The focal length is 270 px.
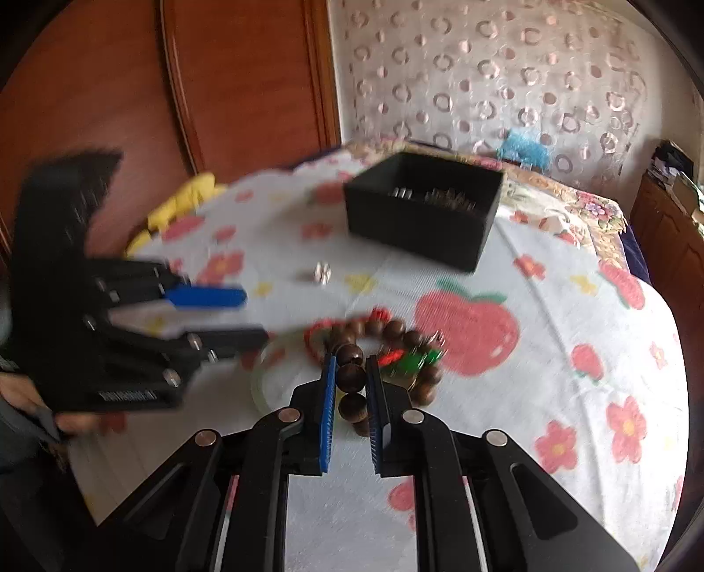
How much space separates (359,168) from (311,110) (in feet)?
1.433

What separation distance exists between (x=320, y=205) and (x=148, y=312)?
22.9 centimetres

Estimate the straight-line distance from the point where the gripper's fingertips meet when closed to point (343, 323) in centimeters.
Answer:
4.7

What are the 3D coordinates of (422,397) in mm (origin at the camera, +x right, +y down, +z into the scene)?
(39, 55, 137)

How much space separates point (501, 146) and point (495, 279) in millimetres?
1924

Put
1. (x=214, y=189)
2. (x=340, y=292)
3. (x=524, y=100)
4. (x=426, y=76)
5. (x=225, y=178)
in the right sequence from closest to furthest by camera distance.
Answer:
(x=340, y=292), (x=214, y=189), (x=225, y=178), (x=524, y=100), (x=426, y=76)

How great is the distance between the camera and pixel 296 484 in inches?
4.54

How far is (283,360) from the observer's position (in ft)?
0.560

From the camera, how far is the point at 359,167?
1.016 meters

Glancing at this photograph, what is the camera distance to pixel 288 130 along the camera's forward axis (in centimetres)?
100.6

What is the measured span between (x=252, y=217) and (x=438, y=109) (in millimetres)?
1915

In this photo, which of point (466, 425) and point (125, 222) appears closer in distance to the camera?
point (466, 425)

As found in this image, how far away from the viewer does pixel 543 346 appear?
0.156m

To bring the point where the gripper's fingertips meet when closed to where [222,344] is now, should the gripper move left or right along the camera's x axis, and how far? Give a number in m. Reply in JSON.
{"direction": "left", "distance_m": 0.070}

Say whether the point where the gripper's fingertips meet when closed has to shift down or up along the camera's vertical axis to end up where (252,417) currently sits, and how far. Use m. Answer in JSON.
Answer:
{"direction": "down", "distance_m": 0.036}

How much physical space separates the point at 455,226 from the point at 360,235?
3.78 inches

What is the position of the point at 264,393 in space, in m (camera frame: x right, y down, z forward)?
(-0.053, 0.060, 0.155)

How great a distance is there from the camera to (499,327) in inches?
6.77

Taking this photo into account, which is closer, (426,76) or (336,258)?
(336,258)

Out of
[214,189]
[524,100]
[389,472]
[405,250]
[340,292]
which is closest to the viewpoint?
[389,472]

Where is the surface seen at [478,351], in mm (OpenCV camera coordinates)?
(84, 36, 162)

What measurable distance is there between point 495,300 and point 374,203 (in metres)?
0.127

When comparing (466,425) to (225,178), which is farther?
(225,178)

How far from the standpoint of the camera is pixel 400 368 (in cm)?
14.5

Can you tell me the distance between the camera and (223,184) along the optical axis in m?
0.850

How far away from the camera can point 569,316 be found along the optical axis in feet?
0.552

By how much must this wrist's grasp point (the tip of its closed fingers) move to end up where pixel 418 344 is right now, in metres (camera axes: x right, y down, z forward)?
(0.038, -0.009, 0.021)
